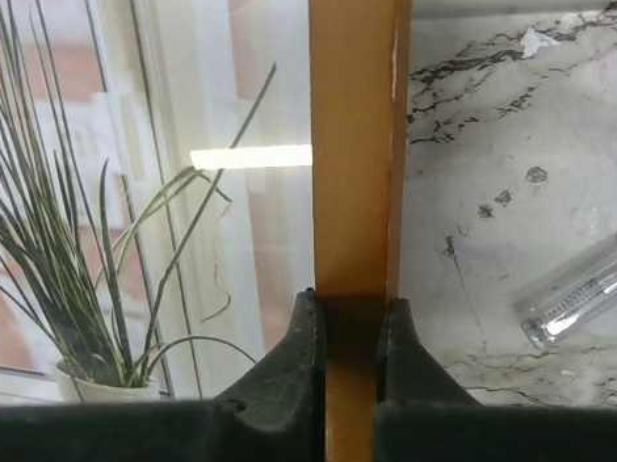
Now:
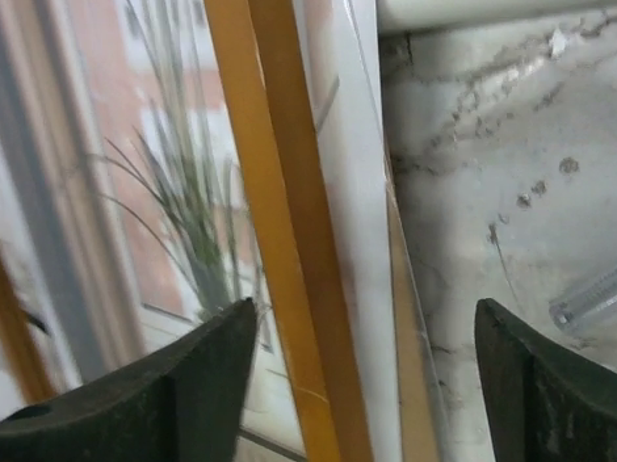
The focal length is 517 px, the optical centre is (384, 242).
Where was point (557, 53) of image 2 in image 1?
[528, 54]
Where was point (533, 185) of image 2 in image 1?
[497, 195]
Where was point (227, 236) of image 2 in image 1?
[103, 265]
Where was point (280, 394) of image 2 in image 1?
hidden
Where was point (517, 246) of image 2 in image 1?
[477, 258]
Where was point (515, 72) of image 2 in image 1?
[480, 72]
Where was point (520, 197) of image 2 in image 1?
[481, 207]
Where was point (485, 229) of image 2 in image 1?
[440, 241]
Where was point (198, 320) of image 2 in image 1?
[61, 371]
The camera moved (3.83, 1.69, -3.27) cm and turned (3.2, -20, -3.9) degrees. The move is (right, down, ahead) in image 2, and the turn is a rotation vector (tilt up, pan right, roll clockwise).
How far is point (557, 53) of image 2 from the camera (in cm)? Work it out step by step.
In image 1: (528, 54)
Lens distortion: small
Without the rotation = (528, 54) rotated by (-3.2, 20, 3.9) degrees = (763, 73)
Shift in x = 763 - 557 = 206 px
Pixels from centre = 763 - 384 = 379 px
Depth = (focal length * move right - pixels from centre * move ahead) / shift = (517 * 3.83 - 379 * (-3.27)) / 206 = (1980.11 - (-1239.33)) / 206 = 3219.44 / 206 = 15.6 cm
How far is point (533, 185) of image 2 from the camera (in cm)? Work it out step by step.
In image 1: (497, 195)
Lens distortion: small
Without the rotation = (497, 195) rotated by (-3.2, 20, 3.9) degrees = (713, 235)
Shift in x = 713 - 533 = 180 px
Pixels from centre = 713 - 384 = 329 px
Depth = (focal length * move right - pixels from centre * move ahead) / shift = (517 * 3.83 - 329 * (-3.27)) / 180 = (1980.11 - (-1075.83)) / 180 = 3055.94 / 180 = 17.0 cm
